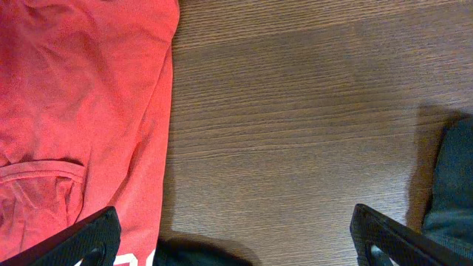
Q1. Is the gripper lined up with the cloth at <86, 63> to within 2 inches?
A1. no

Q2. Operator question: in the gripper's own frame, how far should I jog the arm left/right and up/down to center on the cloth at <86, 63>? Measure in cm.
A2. It's 13.3 centimeters to the left and 3.6 centimeters up.

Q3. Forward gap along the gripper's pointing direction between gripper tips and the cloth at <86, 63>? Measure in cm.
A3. Roughly 14.5 centimeters ahead of the tips.

